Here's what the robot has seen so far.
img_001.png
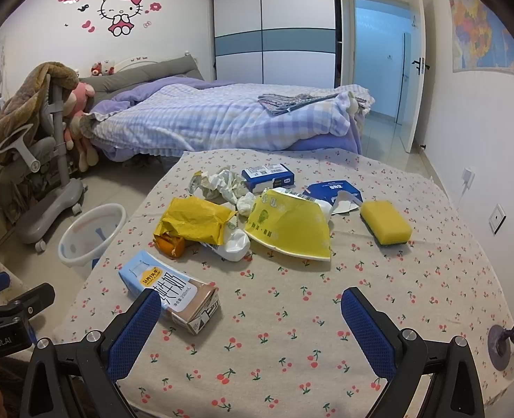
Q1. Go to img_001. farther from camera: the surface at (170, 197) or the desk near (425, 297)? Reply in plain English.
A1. That's the surface at (170, 197).

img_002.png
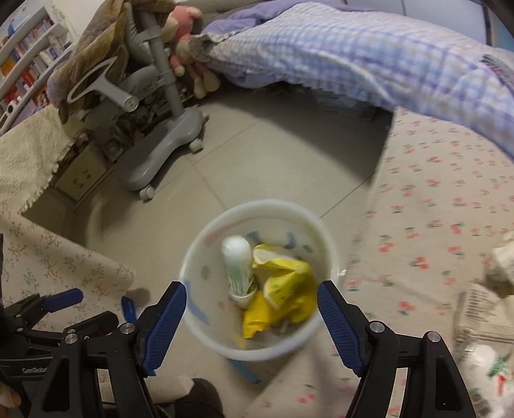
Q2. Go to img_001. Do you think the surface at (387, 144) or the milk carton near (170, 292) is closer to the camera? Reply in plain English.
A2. The milk carton near (170, 292) is closest.

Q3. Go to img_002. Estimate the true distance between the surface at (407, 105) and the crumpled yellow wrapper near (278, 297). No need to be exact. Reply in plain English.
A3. Close to 465 mm.

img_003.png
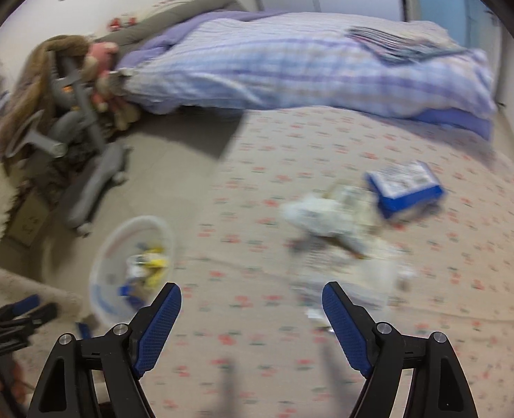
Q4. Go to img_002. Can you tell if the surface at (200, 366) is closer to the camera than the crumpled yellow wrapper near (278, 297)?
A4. No.

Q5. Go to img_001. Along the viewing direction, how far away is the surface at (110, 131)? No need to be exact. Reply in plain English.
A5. 1010 mm, roughly.

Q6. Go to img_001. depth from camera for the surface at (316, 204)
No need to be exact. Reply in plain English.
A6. 261 mm, roughly.

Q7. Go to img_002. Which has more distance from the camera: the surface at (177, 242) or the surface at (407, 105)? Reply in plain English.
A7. The surface at (177, 242) is the more distant one.

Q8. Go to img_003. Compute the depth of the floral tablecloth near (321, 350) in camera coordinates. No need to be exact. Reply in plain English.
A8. Somewhere near 152 mm.

